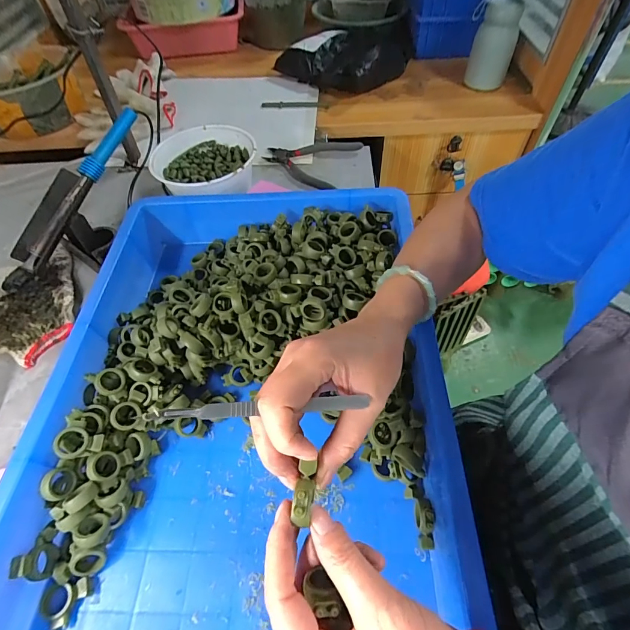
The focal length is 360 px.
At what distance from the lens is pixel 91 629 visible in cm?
29.9

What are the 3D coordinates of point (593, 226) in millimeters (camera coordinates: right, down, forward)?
(195, -62, 254)

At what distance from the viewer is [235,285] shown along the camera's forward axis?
37.9cm

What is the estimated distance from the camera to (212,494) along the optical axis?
1.147 ft

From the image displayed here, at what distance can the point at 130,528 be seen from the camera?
33.4cm

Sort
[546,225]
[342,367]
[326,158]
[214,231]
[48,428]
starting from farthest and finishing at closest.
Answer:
[326,158] → [214,231] → [48,428] → [546,225] → [342,367]

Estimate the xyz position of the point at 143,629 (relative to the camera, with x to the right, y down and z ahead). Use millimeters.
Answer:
(-141, 258, 297)

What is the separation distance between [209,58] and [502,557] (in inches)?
46.02

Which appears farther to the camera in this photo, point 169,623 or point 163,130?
point 163,130

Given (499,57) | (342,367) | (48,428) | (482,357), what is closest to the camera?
(342,367)

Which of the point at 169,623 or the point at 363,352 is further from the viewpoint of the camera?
the point at 169,623

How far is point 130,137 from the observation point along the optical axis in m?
0.67

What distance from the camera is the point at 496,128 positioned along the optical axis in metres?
0.75

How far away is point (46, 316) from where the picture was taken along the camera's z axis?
48.7 cm

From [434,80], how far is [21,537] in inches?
40.34

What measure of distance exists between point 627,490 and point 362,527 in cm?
20.6

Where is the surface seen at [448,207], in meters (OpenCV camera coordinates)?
(0.140, -0.112, 0.380)

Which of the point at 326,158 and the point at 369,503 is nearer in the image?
the point at 369,503

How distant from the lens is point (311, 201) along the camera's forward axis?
19.35 inches

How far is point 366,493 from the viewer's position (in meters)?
0.34

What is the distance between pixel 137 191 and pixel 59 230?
0.653 feet

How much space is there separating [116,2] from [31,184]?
1122 mm

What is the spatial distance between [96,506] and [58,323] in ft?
0.85
